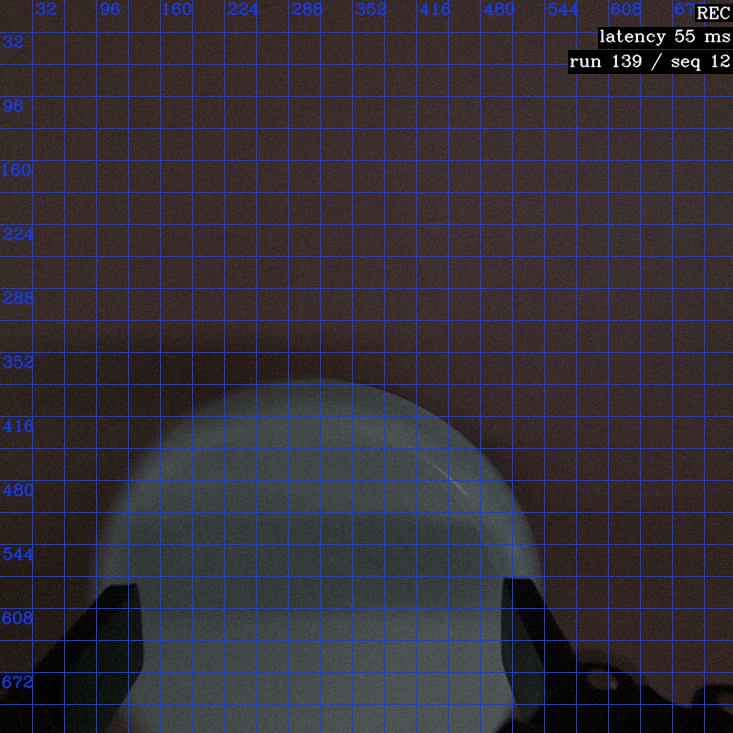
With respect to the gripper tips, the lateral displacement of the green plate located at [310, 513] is 1.0 cm left.
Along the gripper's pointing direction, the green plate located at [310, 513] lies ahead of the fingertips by 7.5 cm.
